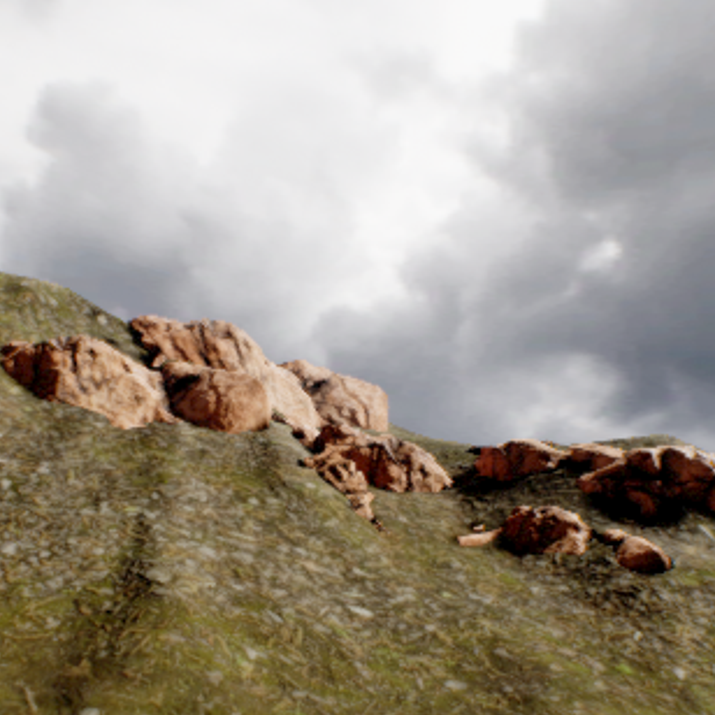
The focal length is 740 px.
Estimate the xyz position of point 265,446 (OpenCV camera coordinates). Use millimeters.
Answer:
(-8033, 8127, 63135)

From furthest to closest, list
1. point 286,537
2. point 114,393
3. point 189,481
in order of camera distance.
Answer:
point 114,393
point 189,481
point 286,537

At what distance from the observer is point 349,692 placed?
33402mm

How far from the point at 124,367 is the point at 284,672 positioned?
4305cm

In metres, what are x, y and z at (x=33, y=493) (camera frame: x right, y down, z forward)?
(-21.55, 9.23, 47.04)

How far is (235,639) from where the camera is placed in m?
34.9

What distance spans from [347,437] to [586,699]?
3683 cm

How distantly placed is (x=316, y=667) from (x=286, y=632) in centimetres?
305

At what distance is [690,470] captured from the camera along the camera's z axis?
5899 cm

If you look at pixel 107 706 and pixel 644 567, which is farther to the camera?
pixel 644 567

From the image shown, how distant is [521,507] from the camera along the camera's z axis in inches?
2341

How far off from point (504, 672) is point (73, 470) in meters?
32.6

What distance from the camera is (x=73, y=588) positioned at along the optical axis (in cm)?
3741

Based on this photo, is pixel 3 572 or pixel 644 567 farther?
pixel 644 567

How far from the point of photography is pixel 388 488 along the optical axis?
65.0 m

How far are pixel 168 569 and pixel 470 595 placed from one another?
63.5 feet

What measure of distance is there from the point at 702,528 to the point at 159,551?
39715mm

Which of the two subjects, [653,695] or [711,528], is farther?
[711,528]

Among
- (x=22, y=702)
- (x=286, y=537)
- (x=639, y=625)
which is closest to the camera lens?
(x=22, y=702)

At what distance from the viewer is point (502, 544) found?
55951 mm

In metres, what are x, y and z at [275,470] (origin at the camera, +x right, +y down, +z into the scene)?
(-6.69, 9.37, 58.27)

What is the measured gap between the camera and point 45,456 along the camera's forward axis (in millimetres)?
52596

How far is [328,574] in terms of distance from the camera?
45514 millimetres
